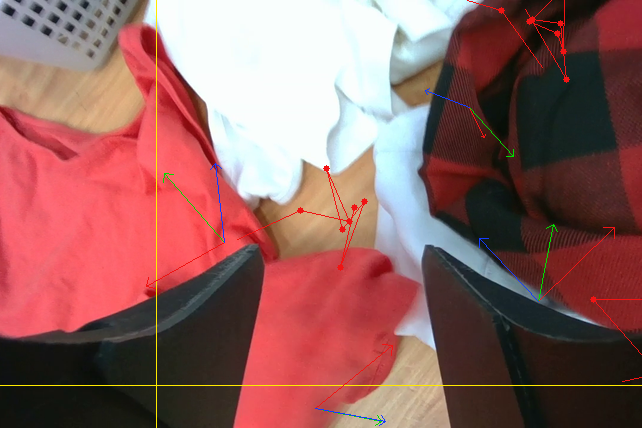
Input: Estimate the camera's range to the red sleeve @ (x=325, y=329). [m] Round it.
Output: It's roughly 0.23 m from the lens.
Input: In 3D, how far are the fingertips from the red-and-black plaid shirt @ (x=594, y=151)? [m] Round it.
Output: 0.09 m from the fingertips.
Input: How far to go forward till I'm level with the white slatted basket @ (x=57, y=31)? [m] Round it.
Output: About 0.20 m along the axis.
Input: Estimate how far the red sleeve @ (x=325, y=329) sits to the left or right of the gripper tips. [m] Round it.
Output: From here, 0.01 m left.
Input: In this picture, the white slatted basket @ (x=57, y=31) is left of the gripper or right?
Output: Left for the white slatted basket @ (x=57, y=31).
